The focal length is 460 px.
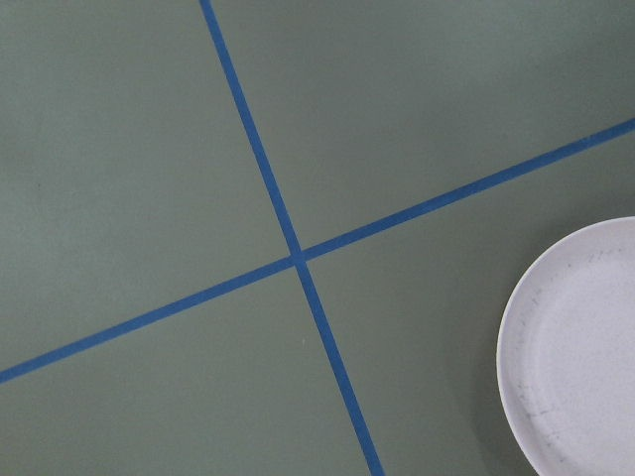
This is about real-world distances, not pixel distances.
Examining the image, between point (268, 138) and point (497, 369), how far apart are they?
10.77 inches

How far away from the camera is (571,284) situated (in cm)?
37.0

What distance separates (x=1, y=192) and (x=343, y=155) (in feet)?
1.09

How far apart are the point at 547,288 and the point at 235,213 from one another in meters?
0.27

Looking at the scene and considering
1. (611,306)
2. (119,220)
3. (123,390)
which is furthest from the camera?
(119,220)

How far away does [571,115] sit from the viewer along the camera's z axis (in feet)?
1.31

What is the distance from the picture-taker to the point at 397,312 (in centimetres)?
38.6

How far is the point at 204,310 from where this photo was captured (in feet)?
1.32

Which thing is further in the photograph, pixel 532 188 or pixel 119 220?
pixel 119 220

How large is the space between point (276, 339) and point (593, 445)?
25.9 cm

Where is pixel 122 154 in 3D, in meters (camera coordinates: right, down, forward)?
(-0.185, -0.082, 0.436)

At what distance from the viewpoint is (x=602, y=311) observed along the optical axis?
0.37 m

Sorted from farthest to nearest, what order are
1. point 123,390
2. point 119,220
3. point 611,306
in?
point 119,220
point 123,390
point 611,306

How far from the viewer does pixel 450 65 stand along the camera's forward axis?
0.42 meters

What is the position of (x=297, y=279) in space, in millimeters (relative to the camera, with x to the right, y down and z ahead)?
(-18, 33, 399)

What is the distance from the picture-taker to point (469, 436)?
1.197 ft

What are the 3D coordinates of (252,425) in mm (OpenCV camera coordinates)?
(-54, 153, 382)

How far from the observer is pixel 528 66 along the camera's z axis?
0.41 meters

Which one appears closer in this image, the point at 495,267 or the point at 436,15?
the point at 495,267

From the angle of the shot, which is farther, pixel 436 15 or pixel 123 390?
pixel 436 15

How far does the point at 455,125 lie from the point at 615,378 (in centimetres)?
24.2

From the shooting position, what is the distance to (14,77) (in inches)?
18.26

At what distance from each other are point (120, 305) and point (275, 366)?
0.15 metres
